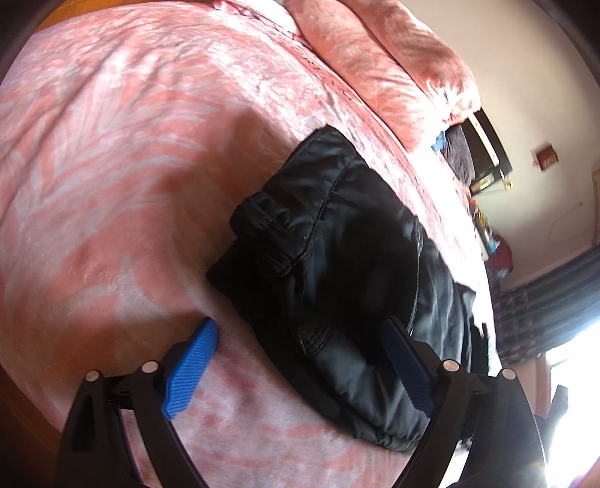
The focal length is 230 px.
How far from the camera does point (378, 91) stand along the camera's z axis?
1.510 feet

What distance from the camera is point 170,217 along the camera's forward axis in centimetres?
10.9

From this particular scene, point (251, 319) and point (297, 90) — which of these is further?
point (297, 90)

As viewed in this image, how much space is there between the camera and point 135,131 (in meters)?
0.106

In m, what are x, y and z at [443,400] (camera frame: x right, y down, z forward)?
(0.045, 0.046, 0.051)

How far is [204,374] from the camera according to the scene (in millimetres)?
90

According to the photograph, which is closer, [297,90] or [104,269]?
[104,269]

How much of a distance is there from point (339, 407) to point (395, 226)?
122mm

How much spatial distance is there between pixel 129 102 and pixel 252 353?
0.192 m

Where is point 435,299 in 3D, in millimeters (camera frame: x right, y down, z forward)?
(117, 39, 172)

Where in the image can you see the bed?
(112,149)

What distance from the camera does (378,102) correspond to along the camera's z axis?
0.482 metres

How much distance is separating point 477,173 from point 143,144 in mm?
2175

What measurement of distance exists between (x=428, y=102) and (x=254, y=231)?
0.672m

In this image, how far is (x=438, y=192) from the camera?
0.618 metres

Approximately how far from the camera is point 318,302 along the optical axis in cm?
10.9

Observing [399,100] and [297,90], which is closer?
[297,90]

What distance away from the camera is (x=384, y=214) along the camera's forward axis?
0.504 ft
